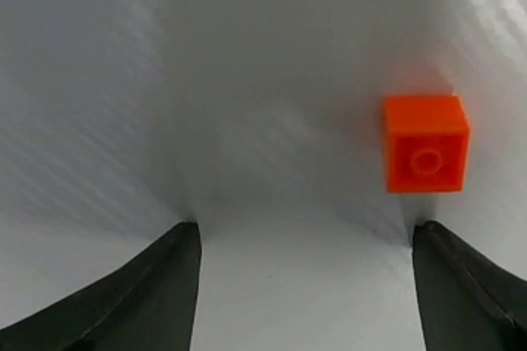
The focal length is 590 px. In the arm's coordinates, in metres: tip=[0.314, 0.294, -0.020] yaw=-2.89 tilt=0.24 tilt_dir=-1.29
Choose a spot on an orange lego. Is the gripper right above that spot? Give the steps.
Orange lego: pixel (425, 127)
Spot straight below the gripper: (307, 227)
Offset right in the image ≈ 0.024 m
Offset up in the image ≈ 0.038 m
Image right, in the arm's axes = (cos(yaw), sin(yaw)) = (cos(-2.89), sin(-2.89)) = (-0.969, -0.249)
Image up, in the arm's axes = (-sin(yaw), cos(yaw)) = (0.249, -0.969)
Move = offset right * image right + offset up * image up = 0.024 * (-0.969, -0.249) + 0.038 * (0.249, -0.969) = (-0.014, -0.043) m
New position = tip + move = (0.314, 0.294) + (-0.014, -0.043) = (0.300, 0.251) m
Length of the move = sqrt((-0.014)^2 + (-0.043)^2) = 0.045 m
Lined up (within 0.02 m)? 0.045 >= 0.02, so no
